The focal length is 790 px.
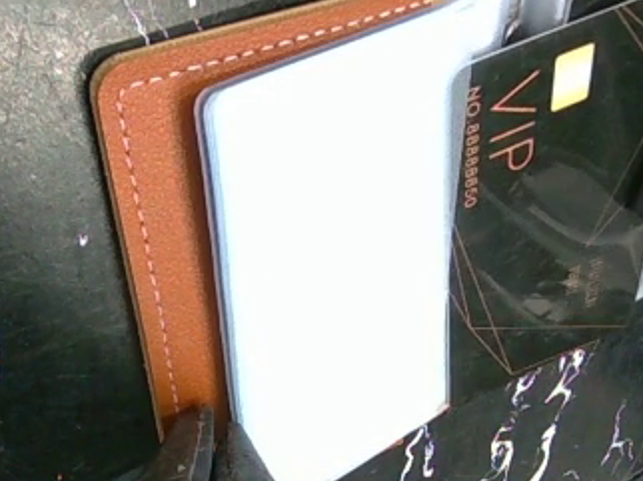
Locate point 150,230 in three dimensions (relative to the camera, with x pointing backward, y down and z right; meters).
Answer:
(-0.119, -0.002, -0.026)

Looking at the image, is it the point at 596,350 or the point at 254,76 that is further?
the point at 596,350

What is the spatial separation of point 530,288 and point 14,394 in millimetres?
115

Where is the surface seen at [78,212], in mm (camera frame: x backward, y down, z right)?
(-113, -4, -36)

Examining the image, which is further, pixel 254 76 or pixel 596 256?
pixel 596 256

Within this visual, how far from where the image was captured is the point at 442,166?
0.487 feet

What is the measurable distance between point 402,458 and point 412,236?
74 millimetres

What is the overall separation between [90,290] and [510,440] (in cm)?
15.4

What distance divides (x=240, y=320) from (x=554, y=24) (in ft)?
0.25

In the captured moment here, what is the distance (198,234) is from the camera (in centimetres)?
12.4

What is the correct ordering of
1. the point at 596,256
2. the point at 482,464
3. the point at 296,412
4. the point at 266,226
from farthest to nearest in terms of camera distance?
1. the point at 482,464
2. the point at 596,256
3. the point at 296,412
4. the point at 266,226

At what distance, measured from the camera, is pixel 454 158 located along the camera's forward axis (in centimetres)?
14.9

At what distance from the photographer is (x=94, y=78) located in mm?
105

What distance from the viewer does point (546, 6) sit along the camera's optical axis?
148mm

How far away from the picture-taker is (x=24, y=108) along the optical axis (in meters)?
0.10

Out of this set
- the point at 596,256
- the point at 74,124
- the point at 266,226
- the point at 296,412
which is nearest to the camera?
the point at 74,124

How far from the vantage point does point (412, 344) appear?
0.550 feet

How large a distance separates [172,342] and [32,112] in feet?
0.15

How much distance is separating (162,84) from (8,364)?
49 mm

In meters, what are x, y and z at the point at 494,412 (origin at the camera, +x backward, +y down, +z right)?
(-0.219, 0.047, 0.047)

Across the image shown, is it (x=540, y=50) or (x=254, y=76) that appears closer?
(x=254, y=76)

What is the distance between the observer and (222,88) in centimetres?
11.4

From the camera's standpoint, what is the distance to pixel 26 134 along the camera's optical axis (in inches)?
4.09
